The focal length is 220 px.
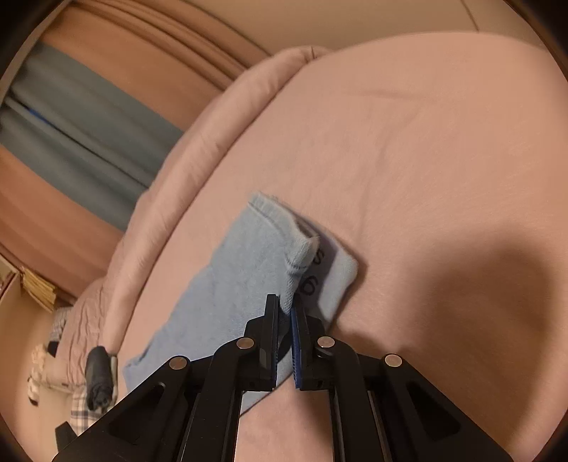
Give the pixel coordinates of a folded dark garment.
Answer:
(98, 377)

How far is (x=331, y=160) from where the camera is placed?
182 millimetres

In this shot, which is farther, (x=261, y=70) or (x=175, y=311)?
(x=261, y=70)

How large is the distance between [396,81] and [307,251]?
0.20 metres

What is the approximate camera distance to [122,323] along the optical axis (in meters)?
0.56

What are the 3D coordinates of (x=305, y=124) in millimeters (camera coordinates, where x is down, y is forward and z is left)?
(-154, 257, -29)

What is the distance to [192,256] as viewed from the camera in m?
0.33

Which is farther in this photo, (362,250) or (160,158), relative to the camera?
(160,158)

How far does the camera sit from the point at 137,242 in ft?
1.77

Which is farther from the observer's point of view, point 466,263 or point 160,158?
point 160,158

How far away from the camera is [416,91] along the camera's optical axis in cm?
13.7

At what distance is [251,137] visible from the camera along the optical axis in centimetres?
41.7

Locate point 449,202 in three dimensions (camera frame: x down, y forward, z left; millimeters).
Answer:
(-22, 93, -90)

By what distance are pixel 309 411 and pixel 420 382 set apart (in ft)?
0.24

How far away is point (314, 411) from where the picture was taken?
96mm

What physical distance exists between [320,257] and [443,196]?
0.277ft

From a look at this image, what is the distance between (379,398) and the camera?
0.195 feet

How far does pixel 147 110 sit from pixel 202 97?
0.34m

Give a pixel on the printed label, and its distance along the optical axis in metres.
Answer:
(319, 274), 0.132 metres
